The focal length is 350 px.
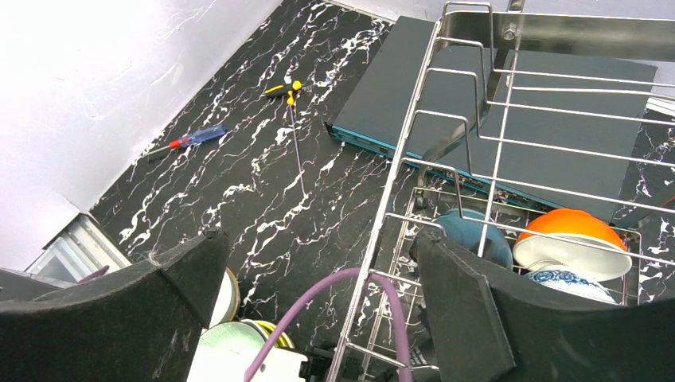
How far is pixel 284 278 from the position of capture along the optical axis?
56.6cm

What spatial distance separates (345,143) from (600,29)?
18.15 inches

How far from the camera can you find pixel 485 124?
55.7cm

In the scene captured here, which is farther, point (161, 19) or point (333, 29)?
point (333, 29)

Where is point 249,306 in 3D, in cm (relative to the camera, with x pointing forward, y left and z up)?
(55.8, 14.4, -18.2)

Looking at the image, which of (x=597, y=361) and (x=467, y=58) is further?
(x=467, y=58)

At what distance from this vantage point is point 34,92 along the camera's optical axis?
21.53 inches

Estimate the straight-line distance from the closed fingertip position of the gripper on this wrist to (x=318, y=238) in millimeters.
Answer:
438

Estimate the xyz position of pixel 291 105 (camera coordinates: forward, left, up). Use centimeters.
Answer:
(71.1, 9.6, 18.4)

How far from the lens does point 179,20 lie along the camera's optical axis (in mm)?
679

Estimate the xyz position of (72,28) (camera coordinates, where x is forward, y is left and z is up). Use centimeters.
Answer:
(54.7, 42.6, 26.6)

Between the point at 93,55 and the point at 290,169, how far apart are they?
389mm

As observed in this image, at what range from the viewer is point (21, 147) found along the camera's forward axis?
1.864 feet

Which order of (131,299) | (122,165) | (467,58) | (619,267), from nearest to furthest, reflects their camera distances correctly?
(131,299) → (619,267) → (467,58) → (122,165)

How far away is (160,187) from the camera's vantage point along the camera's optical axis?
0.695 metres

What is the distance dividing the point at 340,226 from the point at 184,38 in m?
0.508

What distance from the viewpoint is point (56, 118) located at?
0.588m

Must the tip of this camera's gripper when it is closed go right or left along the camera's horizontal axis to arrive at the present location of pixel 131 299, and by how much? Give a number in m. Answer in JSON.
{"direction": "left", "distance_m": 0.040}

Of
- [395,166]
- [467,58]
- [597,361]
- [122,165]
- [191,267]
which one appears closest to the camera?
[597,361]

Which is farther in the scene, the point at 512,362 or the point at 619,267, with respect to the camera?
the point at 619,267

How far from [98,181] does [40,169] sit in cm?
10.4

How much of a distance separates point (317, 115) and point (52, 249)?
0.597 metres

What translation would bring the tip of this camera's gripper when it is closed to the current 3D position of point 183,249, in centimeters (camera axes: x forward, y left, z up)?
(-3.8, 4.2, 0.0)

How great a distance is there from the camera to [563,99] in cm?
55.0

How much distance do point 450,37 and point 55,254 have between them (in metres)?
0.816

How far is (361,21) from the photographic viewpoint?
0.771 meters

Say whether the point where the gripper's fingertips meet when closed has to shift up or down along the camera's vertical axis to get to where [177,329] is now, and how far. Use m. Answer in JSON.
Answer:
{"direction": "down", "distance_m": 0.022}
